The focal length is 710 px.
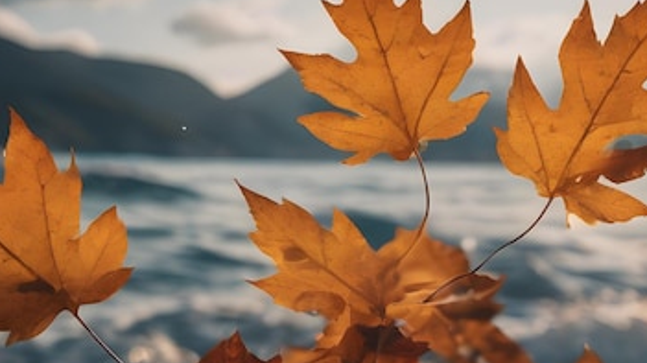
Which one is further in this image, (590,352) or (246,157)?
(246,157)

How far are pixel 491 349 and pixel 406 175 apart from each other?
15.3m

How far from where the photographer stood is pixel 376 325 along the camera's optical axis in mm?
465

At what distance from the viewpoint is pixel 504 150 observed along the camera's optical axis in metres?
0.46

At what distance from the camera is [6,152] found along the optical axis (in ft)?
1.46

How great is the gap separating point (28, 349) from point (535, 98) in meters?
4.31

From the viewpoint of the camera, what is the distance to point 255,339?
4528 millimetres

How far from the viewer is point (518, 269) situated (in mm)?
6449

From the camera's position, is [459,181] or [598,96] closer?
[598,96]

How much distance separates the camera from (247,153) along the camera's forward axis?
44.4 m

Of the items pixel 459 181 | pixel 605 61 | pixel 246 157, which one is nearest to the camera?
pixel 605 61

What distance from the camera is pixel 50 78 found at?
5119 centimetres

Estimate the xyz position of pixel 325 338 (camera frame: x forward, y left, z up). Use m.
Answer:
(0.48, 0.00, -0.11)

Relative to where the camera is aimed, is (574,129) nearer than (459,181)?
Yes

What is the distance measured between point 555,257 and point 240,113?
116 feet

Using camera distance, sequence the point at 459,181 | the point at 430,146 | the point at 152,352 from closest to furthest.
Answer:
1. the point at 430,146
2. the point at 152,352
3. the point at 459,181

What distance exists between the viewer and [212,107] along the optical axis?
3220cm

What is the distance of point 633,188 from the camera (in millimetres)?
10317

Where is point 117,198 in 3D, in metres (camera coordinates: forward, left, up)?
(11.46, 3.12, -0.27)

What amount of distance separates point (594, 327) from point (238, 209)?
631 centimetres

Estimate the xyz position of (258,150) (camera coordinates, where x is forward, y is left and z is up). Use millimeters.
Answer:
(45921, 3947, 1952)

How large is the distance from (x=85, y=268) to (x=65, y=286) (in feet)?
0.07

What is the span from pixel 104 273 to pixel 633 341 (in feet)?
15.2
